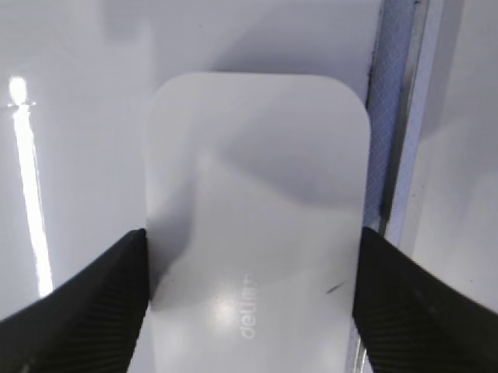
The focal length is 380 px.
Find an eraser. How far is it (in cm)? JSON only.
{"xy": [257, 195], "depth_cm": 10.5}
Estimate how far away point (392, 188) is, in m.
0.130
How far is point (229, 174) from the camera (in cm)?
10.4
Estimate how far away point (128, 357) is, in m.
0.102
